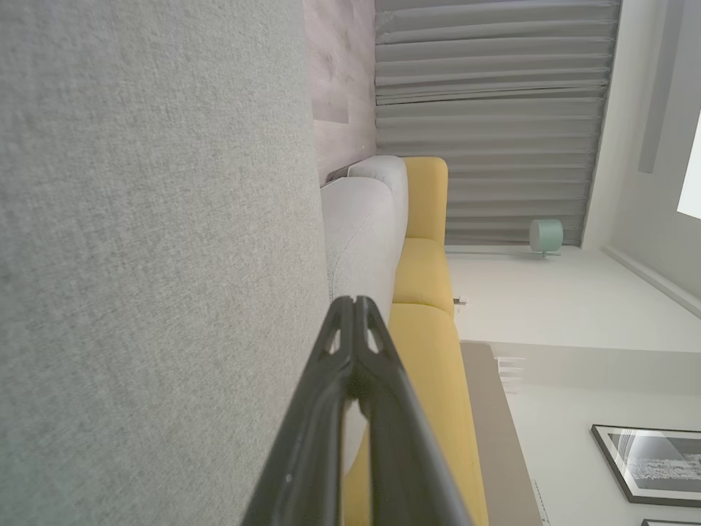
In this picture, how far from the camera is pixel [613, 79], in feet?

9.6 feet

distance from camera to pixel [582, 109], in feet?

10.3 feet

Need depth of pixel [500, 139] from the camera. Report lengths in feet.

11.0 feet

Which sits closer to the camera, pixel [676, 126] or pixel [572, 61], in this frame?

pixel [676, 126]

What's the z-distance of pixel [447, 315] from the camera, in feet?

5.6 feet

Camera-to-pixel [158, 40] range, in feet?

0.5 feet

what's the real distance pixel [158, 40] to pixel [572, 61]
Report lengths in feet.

12.7 feet

